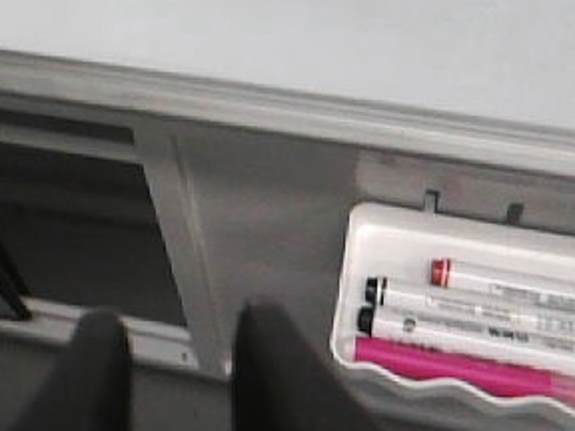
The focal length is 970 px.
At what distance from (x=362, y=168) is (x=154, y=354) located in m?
0.36

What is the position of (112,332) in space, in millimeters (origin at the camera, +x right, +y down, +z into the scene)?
(-19, 12, 105)

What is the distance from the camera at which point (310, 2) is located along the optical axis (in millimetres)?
360

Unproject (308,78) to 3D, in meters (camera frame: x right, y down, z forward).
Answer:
(0.008, -0.053, 0.376)

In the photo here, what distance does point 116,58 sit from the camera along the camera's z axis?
0.39 metres

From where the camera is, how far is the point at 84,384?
93 mm

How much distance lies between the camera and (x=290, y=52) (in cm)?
37.2

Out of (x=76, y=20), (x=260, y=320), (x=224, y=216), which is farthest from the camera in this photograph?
(x=224, y=216)

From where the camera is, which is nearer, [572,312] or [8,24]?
[8,24]

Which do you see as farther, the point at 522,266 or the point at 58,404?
the point at 522,266

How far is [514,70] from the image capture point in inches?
14.24

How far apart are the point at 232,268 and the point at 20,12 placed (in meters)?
0.27

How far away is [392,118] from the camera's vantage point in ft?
1.24

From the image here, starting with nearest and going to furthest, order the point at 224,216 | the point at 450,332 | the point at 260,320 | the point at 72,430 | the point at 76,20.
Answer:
the point at 72,430, the point at 260,320, the point at 76,20, the point at 450,332, the point at 224,216

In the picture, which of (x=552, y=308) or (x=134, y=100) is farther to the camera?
(x=552, y=308)

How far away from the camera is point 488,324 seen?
499 mm

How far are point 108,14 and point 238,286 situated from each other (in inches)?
11.39

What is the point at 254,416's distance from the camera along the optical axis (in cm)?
9.7

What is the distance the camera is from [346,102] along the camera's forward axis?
378 mm

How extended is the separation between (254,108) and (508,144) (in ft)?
0.31

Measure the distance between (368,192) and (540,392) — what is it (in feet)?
0.40

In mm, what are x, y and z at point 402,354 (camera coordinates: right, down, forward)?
(54, 66, 492)

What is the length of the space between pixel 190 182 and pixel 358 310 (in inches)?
4.28
